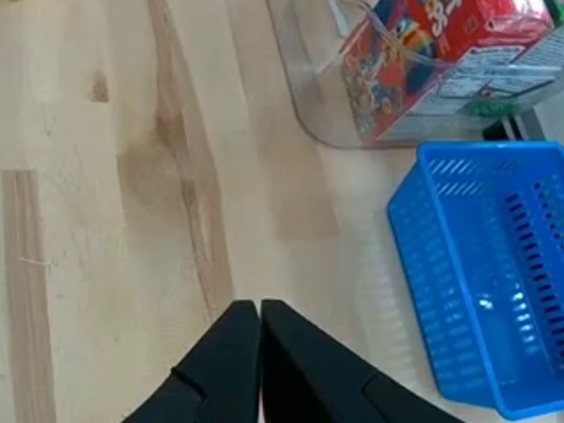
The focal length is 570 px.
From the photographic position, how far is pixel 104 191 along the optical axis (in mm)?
313

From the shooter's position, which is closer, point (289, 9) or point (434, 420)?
point (434, 420)

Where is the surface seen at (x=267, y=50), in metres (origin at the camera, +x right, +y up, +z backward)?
(-0.011, 0.110, -0.400)

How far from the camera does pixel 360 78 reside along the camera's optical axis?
391 millimetres

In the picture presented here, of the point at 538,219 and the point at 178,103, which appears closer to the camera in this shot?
the point at 178,103

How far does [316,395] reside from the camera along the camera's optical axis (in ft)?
0.23

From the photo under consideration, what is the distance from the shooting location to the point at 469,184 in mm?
394

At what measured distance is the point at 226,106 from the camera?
1.209ft

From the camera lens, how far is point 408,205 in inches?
14.06

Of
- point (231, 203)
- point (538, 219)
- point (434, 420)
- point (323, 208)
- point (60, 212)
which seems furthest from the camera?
point (538, 219)

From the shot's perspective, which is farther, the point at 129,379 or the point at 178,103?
the point at 178,103

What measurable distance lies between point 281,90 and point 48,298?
0.20 m

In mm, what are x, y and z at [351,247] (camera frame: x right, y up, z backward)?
(42, -23, -362)

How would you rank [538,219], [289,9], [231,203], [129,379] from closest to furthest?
1. [129,379]
2. [231,203]
3. [538,219]
4. [289,9]

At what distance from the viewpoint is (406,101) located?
0.36 metres

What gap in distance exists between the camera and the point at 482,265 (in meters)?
0.40

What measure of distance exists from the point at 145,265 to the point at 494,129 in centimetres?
28.1

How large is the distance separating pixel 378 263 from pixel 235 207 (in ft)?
0.32

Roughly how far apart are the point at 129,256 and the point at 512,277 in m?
0.25

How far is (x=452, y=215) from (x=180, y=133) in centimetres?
18.9

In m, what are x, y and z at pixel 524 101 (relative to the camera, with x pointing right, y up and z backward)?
(0.159, 0.073, -0.404)

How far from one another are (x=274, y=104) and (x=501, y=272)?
187 mm

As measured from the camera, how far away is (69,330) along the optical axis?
0.905 ft
